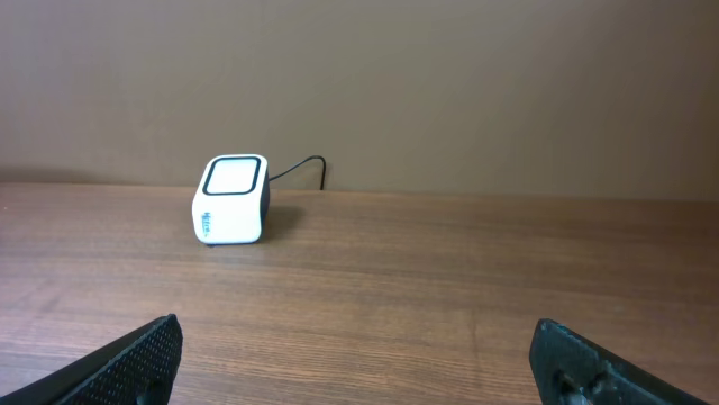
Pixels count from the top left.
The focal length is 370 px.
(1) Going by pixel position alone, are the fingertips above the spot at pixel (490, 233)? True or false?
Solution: False.
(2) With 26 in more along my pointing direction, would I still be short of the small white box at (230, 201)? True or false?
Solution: False.
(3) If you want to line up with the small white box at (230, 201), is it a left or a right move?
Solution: My answer: left.
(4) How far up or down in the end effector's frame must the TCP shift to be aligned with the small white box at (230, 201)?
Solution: It's 4.9 in down in the gripper's frame.
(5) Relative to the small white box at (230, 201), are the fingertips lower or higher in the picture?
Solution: In the picture, the fingertips appear lower than the small white box at (230, 201).
